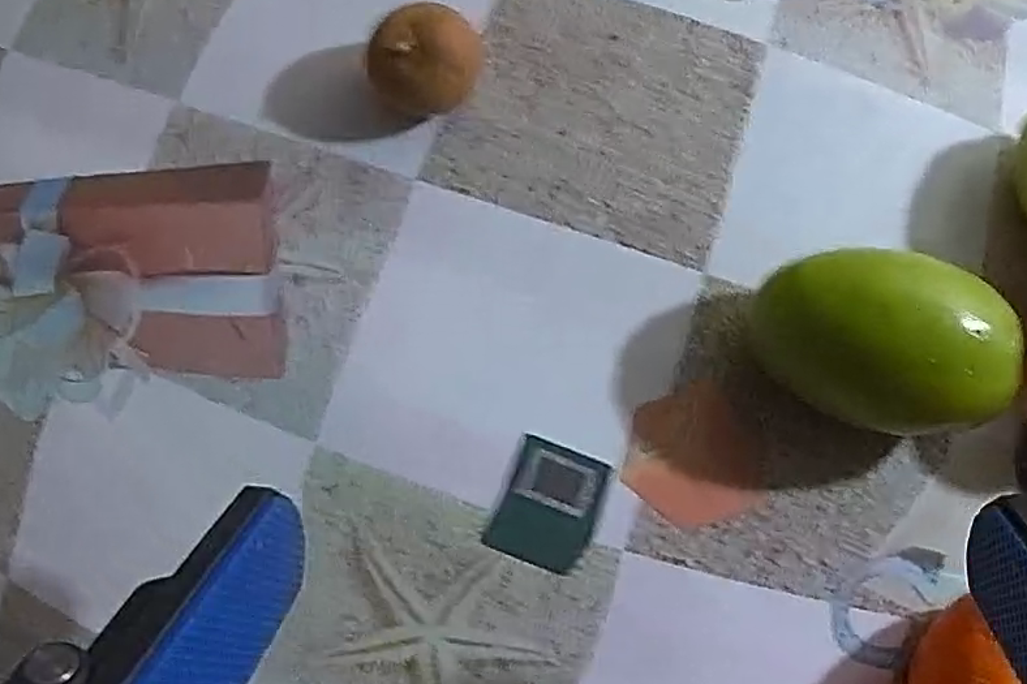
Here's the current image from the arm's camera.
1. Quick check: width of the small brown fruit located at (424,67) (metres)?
0.026 m
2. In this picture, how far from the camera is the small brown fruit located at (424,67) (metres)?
0.161 m
